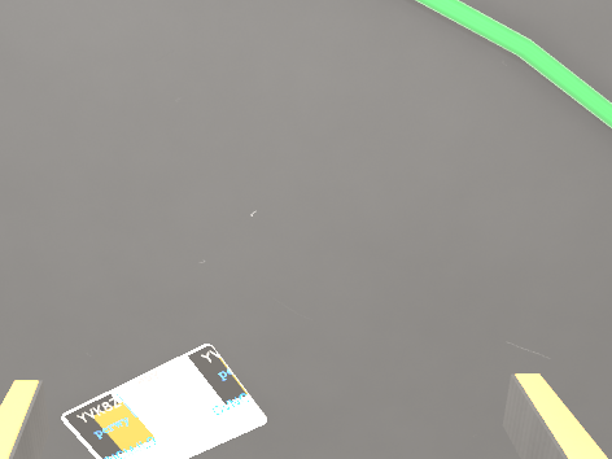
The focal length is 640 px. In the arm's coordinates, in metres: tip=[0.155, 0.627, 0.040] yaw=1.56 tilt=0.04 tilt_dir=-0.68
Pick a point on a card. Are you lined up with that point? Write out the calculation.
Card: at (167, 411)
Where the gripper would land: (259, 173)
Error right in the image ≈ -0.044 m
Error up in the image ≈ -0.123 m
Image right, in the arm's axes = (cos(yaw), sin(yaw)) = (cos(1.56), sin(1.56)) = (0.011, 1.000)
Image up, in the arm's axes = (-sin(yaw), cos(yaw)) = (-1.000, 0.011)
Move = error right × image right + error up × image up = -0.044 × (0.011, 1.000) + (-0.123) × (-1.000, 0.011) = (0.123, -0.045) m
New position = tip + move = (0.155, 0.627) + (0.123, -0.045) = (0.278, 0.582) m
Distance to move = √(0.123² + (-0.045)²) = 0.131 m
Lined up (within 0.02 m)? 0.131 ≥ 0.02, so no
